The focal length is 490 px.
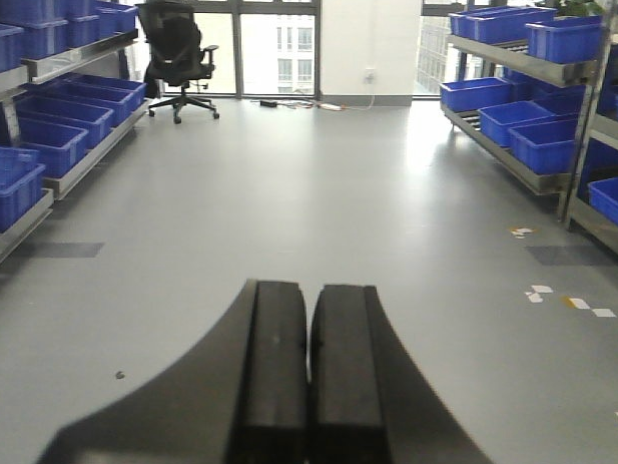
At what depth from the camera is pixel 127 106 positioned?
3.295m

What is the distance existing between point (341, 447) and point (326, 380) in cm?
1.1

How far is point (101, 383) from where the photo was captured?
1.425m

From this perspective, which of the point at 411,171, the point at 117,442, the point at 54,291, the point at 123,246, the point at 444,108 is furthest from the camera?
the point at 444,108

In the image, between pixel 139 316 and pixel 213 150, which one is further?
pixel 213 150

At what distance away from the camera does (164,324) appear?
167.0 centimetres

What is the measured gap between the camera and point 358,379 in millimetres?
85

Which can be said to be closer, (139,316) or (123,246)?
(139,316)

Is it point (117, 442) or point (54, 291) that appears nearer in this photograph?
point (117, 442)

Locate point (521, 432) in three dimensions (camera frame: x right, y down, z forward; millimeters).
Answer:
(543, 511, 1314)

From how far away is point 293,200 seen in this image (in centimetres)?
264.8

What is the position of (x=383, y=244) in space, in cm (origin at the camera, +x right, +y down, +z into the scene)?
(33.4, 5.3, 222.1)

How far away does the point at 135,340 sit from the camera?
5.239 ft

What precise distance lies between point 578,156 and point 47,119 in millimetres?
2644

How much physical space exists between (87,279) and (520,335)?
61.83 inches

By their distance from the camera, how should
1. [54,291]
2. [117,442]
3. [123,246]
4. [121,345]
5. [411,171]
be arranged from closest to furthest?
[117,442], [121,345], [54,291], [123,246], [411,171]

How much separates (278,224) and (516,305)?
42.68 inches

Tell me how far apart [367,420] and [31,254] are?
2.312 meters

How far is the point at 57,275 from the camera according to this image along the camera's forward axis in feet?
6.331

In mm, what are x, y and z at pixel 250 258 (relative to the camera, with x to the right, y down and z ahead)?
(-240, 109, 2080)

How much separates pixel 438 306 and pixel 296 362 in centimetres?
179.2

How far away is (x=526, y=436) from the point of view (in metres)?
1.305

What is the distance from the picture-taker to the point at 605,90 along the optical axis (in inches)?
82.79
